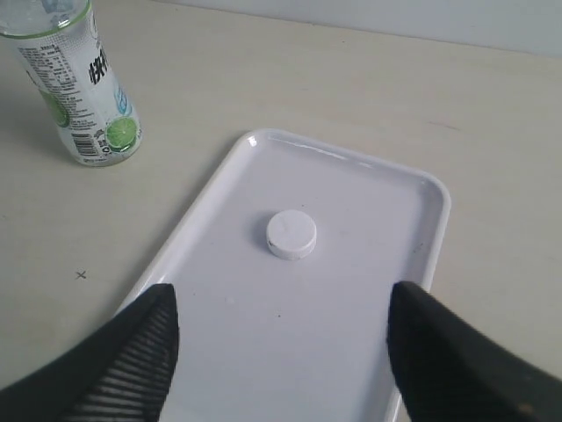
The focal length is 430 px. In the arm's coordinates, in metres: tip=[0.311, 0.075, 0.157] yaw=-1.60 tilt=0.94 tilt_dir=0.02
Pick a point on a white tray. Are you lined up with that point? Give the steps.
White tray: pixel (284, 345)
Where the gripper would land if lowered straight down: (295, 410)
Error right in the picture ≈ -0.007 m
Error up in the picture ≈ 0.040 m
Picture right, in the arm's axes = (cos(yaw), sin(yaw)) = (cos(-1.60), sin(-1.60)) = (-0.029, -1.000)
Picture up, in the arm's axes = (-sin(yaw), cos(yaw)) = (1.000, -0.029)
Move = error right × picture right + error up × picture up = -0.007 × (-0.029, -1.000) + 0.040 × (1.000, -0.029) = (0.040, 0.006) m
Goal = tip + move = (0.311, 0.075) + (0.040, 0.006) = (0.351, 0.081) m
Distance to move = √(0.040² + 0.006²) = 0.040 m
Lined up (within 0.02 m)? 0.040 ≥ 0.02, so no
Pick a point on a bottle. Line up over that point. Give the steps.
Bottle: pixel (51, 34)
Where the gripper would land if lowered straight down: (295, 410)
Error right in the picture ≈ -0.164 m
Error up in the picture ≈ 0.220 m
Picture right, in the arm's axes = (cos(yaw), sin(yaw)) = (cos(-1.60), sin(-1.60)) = (-0.029, -1.000)
Picture up, in the arm's axes = (-sin(yaw), cos(yaw)) = (1.000, -0.029)
Move = error right × picture right + error up × picture up = -0.164 × (-0.029, -1.000) + 0.220 × (1.000, -0.029) = (0.225, 0.158) m
Goal = tip + move = (0.311, 0.075) + (0.225, 0.158) = (0.536, 0.233) m
Distance to move = √(0.225² + 0.158²) = 0.275 m
Already lined up (within 0.02 m)? 0.275 ≥ 0.02, so no
